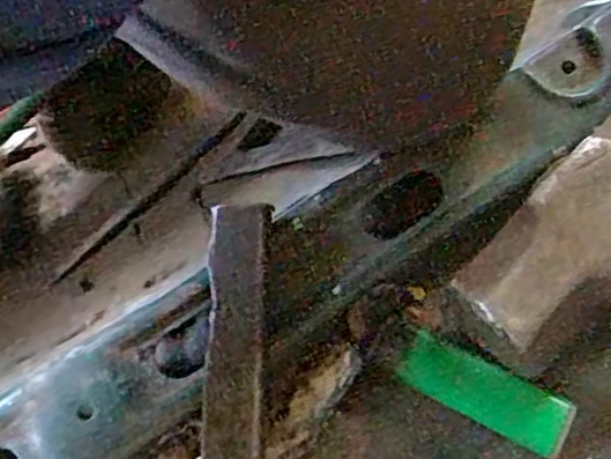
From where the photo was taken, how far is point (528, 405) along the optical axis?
27.6cm

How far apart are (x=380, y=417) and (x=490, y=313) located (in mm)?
67

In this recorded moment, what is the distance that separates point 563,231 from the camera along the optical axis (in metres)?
0.260

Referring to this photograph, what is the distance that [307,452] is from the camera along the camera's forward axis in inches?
11.61

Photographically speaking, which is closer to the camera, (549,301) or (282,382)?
(549,301)

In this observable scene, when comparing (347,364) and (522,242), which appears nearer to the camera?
(522,242)

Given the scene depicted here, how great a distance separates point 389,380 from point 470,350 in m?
0.034

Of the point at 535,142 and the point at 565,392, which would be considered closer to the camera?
the point at 565,392

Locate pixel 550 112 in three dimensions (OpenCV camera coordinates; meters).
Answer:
(0.108, -0.051, 0.311)

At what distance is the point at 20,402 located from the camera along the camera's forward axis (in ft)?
0.983

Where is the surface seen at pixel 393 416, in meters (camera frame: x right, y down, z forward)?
(0.035, 0.073, 0.292)

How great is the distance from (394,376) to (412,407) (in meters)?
0.014

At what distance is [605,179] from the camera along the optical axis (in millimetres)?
264

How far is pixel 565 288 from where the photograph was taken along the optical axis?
254mm

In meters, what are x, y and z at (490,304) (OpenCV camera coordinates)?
(0.066, 0.027, 0.259)

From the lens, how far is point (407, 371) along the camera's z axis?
294 millimetres

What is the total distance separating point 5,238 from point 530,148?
0.398m

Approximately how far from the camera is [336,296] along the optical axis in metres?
0.302

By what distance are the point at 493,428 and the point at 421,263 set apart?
6.9 centimetres

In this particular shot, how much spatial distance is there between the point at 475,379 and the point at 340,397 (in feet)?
0.177

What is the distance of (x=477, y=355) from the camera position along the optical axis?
286 mm
